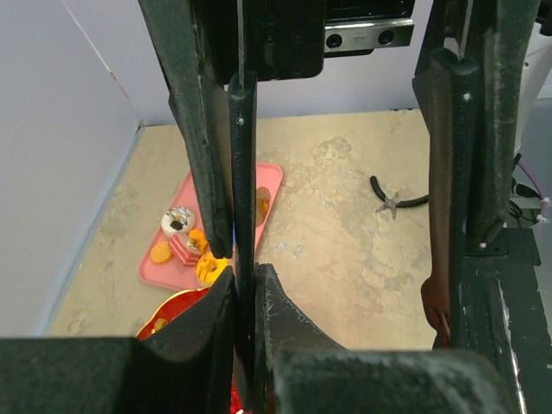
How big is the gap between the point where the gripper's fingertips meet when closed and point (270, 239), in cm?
54.8

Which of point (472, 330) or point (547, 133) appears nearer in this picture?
point (472, 330)

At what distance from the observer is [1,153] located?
64.5cm

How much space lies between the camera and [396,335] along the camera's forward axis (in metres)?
0.55

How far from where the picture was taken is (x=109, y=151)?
897 mm

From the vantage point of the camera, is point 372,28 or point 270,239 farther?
point 270,239

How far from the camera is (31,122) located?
0.70m

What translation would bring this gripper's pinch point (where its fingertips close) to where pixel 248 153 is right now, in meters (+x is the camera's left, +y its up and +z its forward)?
(-0.003, 0.040, -0.055)

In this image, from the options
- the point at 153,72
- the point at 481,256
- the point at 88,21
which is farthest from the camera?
the point at 153,72

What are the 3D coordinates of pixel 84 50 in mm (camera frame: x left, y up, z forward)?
(435, 354, 827)

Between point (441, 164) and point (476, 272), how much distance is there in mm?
545

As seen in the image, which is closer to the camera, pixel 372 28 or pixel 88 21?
pixel 372 28

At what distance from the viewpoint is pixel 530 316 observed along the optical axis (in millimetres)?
519

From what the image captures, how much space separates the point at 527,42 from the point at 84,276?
0.81 metres

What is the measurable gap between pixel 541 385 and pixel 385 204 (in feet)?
1.12

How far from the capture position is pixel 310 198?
72.8cm

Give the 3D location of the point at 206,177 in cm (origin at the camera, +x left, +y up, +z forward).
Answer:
(1.8, 0.8, 9.4)

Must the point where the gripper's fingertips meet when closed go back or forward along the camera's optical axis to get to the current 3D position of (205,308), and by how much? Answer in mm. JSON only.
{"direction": "back", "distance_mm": 52}

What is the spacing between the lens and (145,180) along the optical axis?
0.86m

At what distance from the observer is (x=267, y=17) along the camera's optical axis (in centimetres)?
12.8

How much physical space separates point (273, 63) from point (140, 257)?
671mm

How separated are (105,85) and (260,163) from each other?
0.44 metres

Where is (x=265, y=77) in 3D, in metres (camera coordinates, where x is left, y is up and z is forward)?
(0.004, 0.051, 0.145)

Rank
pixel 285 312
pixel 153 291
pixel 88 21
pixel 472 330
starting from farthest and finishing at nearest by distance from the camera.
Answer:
pixel 88 21 > pixel 153 291 > pixel 472 330 > pixel 285 312

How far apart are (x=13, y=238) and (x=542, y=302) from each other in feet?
2.87

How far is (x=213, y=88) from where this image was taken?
3.87 inches

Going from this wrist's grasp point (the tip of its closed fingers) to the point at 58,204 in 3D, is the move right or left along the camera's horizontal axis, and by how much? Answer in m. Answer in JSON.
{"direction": "left", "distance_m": 0.441}
